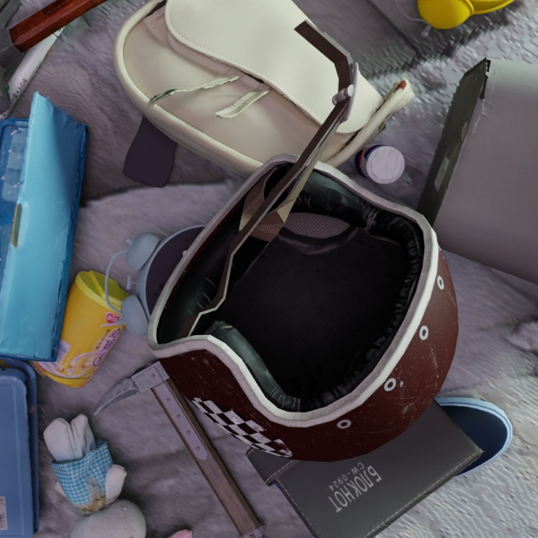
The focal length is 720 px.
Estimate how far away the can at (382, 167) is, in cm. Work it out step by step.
Endpoints: (354, 163), (405, 163)
Real span ≈ 4.6 cm
Span in pixels = 405 - 354 = 51 px
Depth = focal length * real span / span in pixels = 720 * 4.6 / 51 = 64.9 cm
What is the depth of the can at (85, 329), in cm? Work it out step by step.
Endpoints: (112, 278), (58, 383)
Real span ≈ 11.7 cm
Span in pixels = sqrt((112 - 58)^2 + (383 - 278)^2) = 118 px
Depth = focal length * real span / span in pixels = 720 * 11.7 / 118 = 71.4 cm
